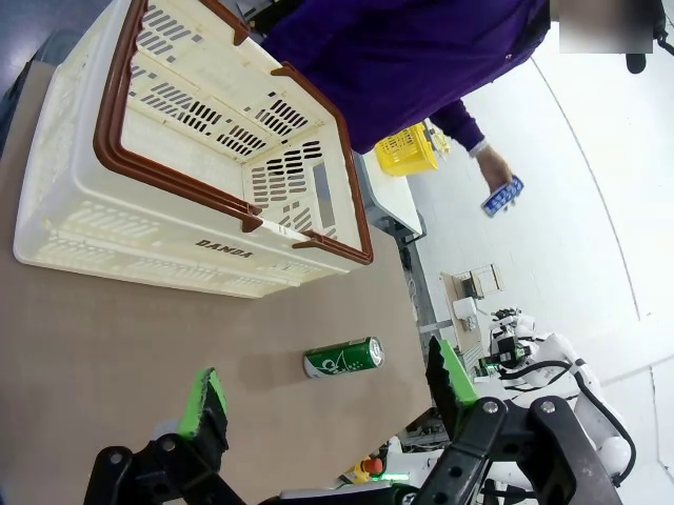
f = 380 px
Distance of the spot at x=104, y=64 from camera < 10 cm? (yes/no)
No
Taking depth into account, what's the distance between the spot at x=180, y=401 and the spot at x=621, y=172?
About 488.7 cm.
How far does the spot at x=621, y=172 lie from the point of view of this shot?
Its depth is about 355.7 cm.
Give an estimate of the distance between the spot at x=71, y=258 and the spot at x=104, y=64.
Roughly 18.8 cm in a straight line.
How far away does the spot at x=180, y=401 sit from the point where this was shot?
Depth: 40.3 cm.
